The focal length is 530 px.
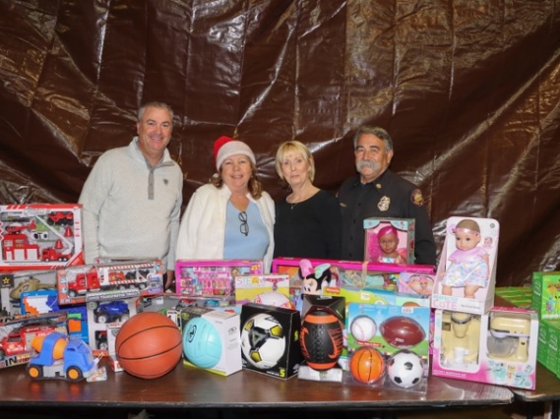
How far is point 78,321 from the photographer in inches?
109

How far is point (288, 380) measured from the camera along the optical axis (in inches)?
97.0

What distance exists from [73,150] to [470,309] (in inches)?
124

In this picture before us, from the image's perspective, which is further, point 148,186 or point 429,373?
point 148,186

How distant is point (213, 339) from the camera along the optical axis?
2457 millimetres

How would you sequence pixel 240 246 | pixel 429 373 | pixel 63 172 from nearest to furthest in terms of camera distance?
1. pixel 429 373
2. pixel 240 246
3. pixel 63 172

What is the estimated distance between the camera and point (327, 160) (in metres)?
4.24

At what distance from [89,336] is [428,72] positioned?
313 cm

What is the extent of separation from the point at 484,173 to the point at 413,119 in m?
0.72

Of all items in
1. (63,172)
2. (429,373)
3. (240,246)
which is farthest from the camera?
(63,172)

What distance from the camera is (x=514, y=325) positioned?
2.45m

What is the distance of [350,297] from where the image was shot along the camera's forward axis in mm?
2635

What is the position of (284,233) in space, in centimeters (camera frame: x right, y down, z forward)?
(3, 16, 354)

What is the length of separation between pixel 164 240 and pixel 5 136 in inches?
64.1

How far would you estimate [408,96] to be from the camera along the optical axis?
420 centimetres

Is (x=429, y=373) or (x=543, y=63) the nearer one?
(x=429, y=373)

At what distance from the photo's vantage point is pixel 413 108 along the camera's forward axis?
4201 mm

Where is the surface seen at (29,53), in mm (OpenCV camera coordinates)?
(-1967, -1226, 4141)

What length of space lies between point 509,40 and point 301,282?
273cm

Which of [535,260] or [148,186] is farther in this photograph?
[535,260]

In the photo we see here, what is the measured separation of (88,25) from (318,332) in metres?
3.15

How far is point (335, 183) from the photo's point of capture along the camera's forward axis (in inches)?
169

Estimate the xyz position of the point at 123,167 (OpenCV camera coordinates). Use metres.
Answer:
(-1.06, -0.29, 3.60)
